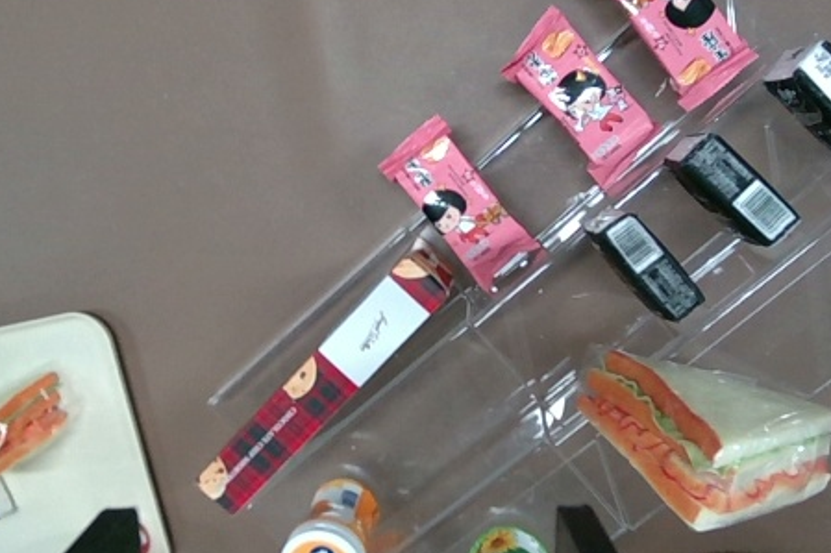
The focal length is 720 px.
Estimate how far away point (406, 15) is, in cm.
56.5
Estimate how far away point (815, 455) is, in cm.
40.0
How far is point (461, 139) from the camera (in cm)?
57.3
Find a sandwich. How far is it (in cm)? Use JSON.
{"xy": [731, 452], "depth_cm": 32.8}
